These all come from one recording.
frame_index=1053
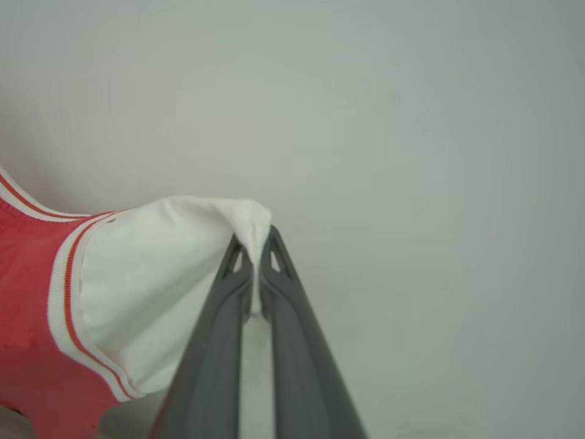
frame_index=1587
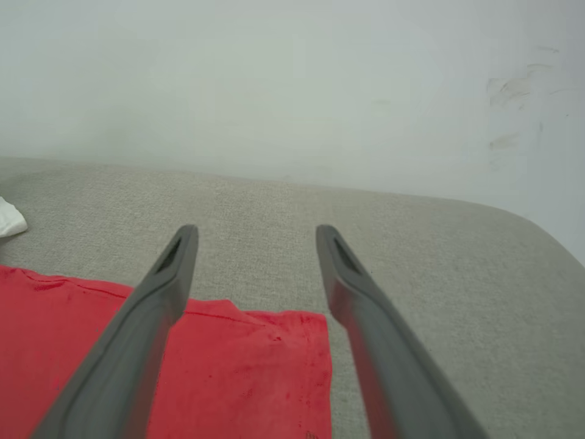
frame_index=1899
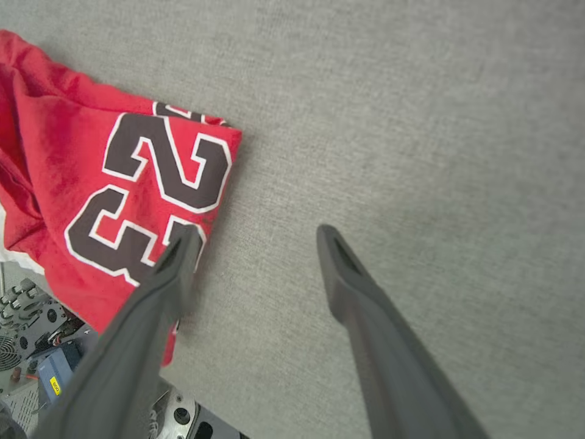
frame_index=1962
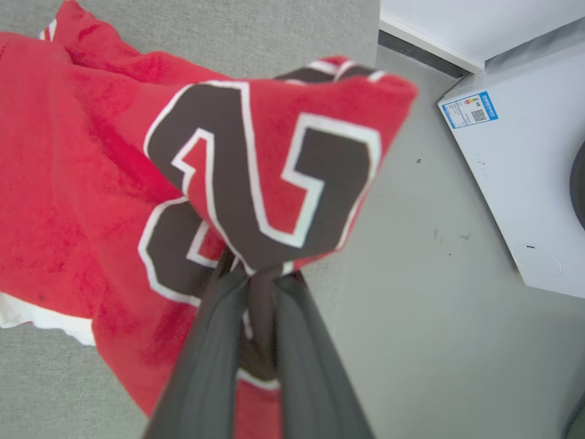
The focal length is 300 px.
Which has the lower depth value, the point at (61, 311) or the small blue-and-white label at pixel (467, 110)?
The point at (61, 311) is closest.
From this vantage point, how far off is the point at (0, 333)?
150 millimeters.
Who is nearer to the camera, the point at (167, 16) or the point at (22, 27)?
I'd say the point at (22, 27).
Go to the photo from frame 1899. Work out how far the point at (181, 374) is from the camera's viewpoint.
That's 213 millimeters.
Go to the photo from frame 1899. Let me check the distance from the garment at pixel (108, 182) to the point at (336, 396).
182 millimeters
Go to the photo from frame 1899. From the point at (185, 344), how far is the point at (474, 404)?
It's about 172 millimeters.
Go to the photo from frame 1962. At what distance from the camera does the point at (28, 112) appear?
The point at (28, 112) sits about 128 millimeters away.
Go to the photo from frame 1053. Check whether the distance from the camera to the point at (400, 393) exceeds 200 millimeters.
yes
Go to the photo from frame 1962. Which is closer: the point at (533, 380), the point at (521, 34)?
The point at (521, 34).
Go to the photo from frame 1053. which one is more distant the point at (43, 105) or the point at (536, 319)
Probably the point at (536, 319).
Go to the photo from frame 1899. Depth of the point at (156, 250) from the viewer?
Looks like 153 millimeters.
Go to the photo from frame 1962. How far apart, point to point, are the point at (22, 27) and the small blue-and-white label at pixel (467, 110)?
Best guess: 786 millimeters.
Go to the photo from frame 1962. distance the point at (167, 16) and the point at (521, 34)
My estimate is 728 millimeters.
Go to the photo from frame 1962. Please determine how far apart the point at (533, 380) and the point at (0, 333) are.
Estimated: 1374 millimeters.
